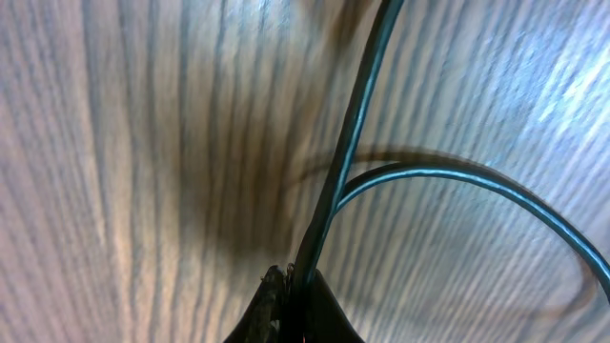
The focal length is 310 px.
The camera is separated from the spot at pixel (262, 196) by 102 mm.
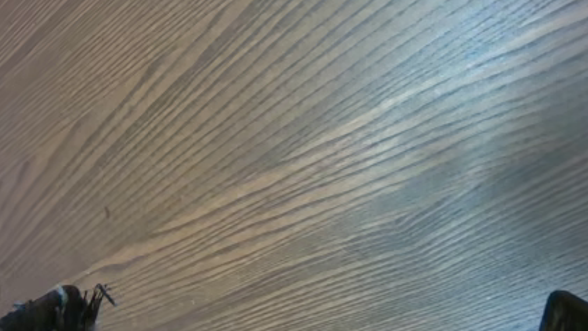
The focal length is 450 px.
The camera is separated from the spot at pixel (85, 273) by 434 mm.
